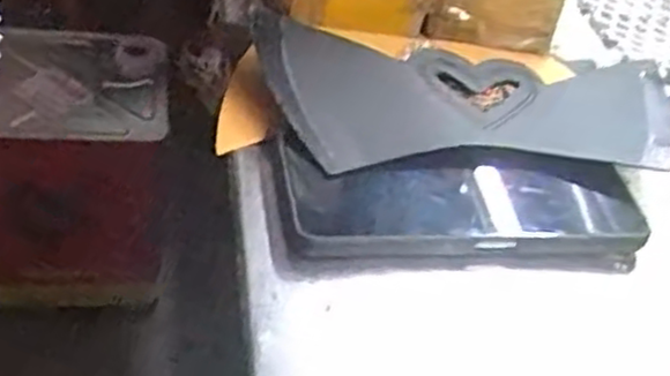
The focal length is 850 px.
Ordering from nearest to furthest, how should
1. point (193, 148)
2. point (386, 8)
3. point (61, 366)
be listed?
point (386, 8)
point (193, 148)
point (61, 366)

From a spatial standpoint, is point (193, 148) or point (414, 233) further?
point (193, 148)

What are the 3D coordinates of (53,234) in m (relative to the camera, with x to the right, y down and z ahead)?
(-0.388, 0.065, 1.178)

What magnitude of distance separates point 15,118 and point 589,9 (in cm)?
78.7

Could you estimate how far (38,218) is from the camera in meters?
1.162

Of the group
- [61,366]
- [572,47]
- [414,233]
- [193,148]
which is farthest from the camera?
[61,366]

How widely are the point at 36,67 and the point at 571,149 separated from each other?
0.923 metres

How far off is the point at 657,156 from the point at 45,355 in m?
1.069

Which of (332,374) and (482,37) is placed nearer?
(332,374)

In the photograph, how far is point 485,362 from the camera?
394mm

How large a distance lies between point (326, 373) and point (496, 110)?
15.2 centimetres

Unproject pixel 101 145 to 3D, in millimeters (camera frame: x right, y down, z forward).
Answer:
(-307, -55, 1117)

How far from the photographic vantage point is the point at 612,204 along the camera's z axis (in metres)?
0.384

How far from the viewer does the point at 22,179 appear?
1.126m

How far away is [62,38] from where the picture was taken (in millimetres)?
1189

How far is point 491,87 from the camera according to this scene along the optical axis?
42.8 cm

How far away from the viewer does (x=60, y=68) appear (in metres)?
1.150

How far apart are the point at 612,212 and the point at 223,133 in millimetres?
183

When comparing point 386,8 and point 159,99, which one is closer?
point 386,8

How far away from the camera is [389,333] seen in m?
0.378

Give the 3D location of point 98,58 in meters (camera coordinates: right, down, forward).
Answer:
(-0.324, -0.179, 1.169)

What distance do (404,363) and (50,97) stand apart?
34.72 inches

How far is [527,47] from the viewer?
49.5 cm
